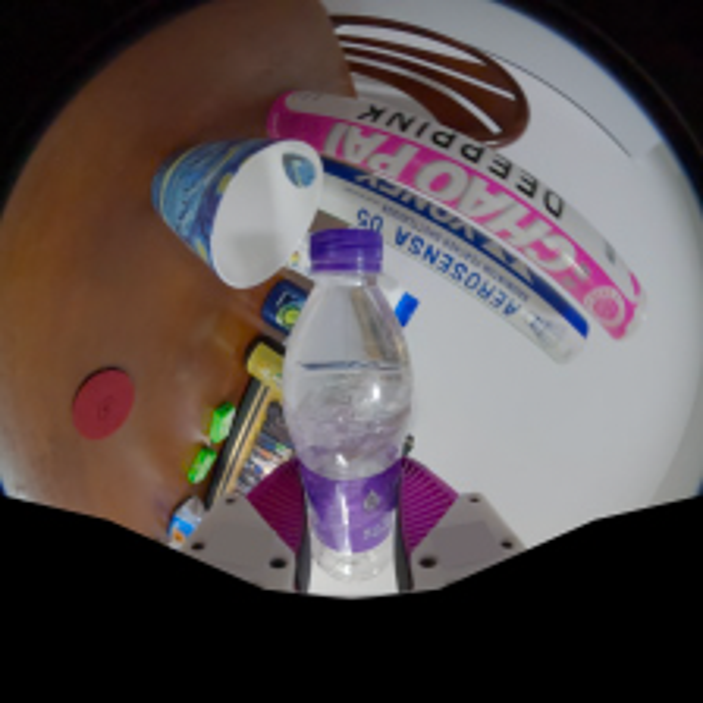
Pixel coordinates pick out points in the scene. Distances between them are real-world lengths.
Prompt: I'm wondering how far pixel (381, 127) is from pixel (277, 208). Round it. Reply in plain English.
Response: Pixel (277, 208) and pixel (381, 127) are 4in apart.

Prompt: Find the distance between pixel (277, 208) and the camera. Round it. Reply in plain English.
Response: In camera coordinates, pixel (277, 208) has a depth of 7in.

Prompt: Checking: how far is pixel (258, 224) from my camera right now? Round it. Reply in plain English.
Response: Pixel (258, 224) appears at a camera distance of 6in.

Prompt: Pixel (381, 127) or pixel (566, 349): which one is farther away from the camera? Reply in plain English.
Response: Of pixel (381, 127) and pixel (566, 349), the one farther from the camera is pixel (566, 349).

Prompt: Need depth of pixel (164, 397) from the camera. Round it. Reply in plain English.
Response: The z-distance from the camera to pixel (164, 397) is 11in.

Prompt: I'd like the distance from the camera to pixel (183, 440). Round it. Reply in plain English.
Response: The distance between the lens and pixel (183, 440) is 15in.

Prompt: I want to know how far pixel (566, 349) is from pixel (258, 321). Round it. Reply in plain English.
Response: A string stretched from pixel (566, 349) to pixel (258, 321) would measure 17in.

